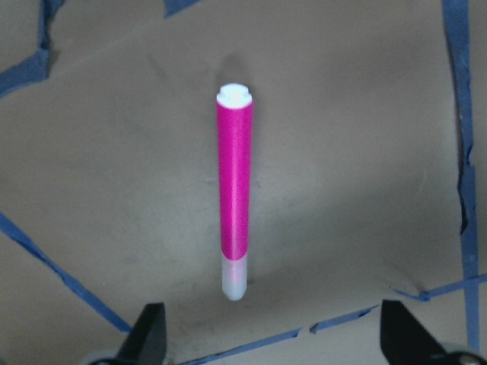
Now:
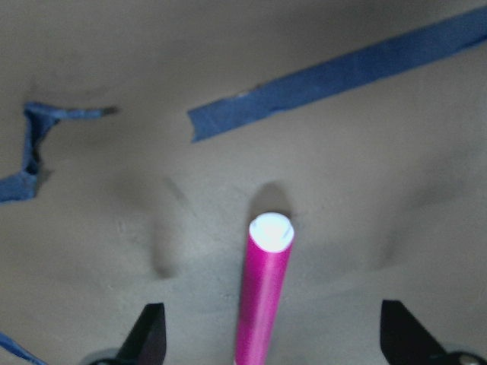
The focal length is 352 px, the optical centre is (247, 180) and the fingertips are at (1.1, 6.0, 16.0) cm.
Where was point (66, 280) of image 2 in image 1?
[74, 167]
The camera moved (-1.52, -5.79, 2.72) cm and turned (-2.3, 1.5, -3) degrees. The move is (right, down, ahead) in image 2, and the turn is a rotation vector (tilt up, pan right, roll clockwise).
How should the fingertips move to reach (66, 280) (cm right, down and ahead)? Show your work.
Match in image 1: (74, 167)
Lens distortion: small
Without the rotation = (74, 167) rotated by (2.3, -1.5, 3) degrees = (63, 143)
Shift in y = 143 - 280 = -137 px
Pixels from centre = 143 - 180 = -37 px
Depth = (focal length × move down - pixels from centre × move ahead) / shift = (352 × (-5.79) - (-37) × 2.72) / (-137) = (-2038.08 - (-100.64)) / (-137) = -1937.44 / (-137) = 14.1 cm
Right of the camera = (x - centre x) × depth / focal length = (66 - 247) × 14.1 / 352 = -7.3 cm
Down from the camera = (y - centre y) × depth / focal length = (280 - 180) × 14.1 / 352 = 4.0 cm
Offset = (right, down, depth) - fingertips = (-7.3, 4.0, 14.1) - (1.1, 6.0, 16.0) = (-8.4, -2.0, -1.9) cm
Between the fingers? no
